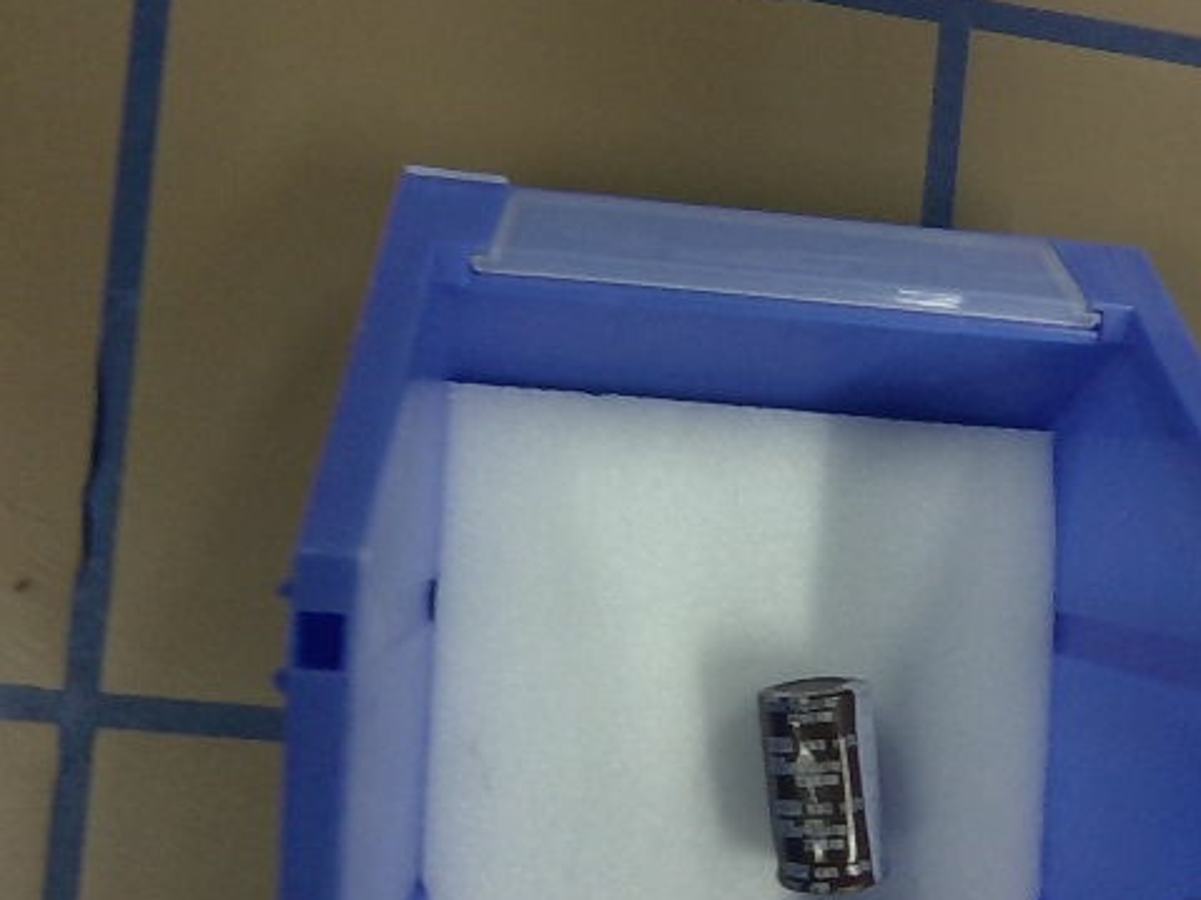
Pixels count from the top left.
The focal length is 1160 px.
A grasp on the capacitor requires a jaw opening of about 29 mm.
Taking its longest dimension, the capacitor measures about 57 mm.
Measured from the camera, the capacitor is 305 mm away.
